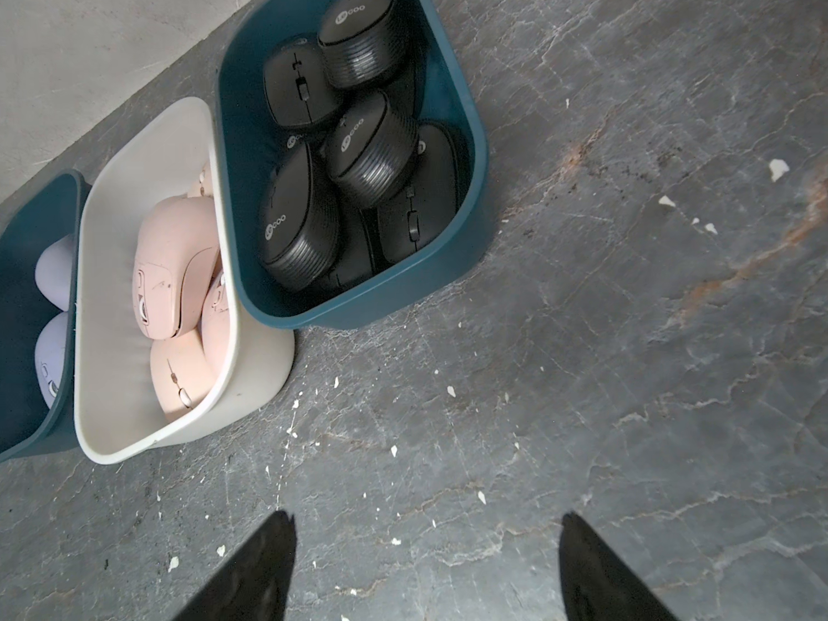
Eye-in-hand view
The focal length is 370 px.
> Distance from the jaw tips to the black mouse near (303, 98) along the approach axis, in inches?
9.1
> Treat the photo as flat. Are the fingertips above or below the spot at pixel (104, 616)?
above
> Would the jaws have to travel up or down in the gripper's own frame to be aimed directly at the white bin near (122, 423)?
down
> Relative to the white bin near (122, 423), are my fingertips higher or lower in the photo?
lower
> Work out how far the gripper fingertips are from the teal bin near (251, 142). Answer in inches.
11.4
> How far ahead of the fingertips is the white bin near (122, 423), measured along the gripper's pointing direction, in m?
0.153
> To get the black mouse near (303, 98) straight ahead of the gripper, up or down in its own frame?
up
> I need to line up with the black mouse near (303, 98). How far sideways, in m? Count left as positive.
0.090
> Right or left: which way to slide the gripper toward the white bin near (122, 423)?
left
